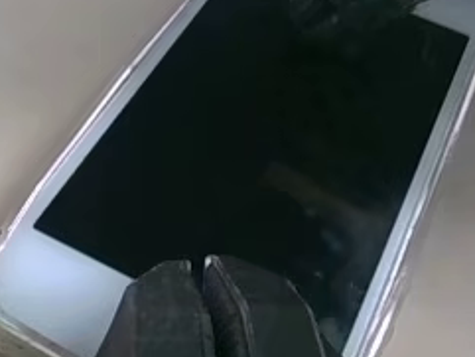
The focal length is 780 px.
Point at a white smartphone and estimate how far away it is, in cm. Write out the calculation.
Pixel: (269, 154)
Endpoints: (88, 115), (411, 241)
Apparent size = sqrt((411 - 88)**2 + (241 - 115)**2) = 347 px
Actual size ~ 5.9 cm
Depth = focal length * actual size / apparent size = 780 * 5.9 / 347 = 13.3 cm
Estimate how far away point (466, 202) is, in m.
0.140
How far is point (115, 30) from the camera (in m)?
0.153
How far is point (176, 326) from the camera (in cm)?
7.5
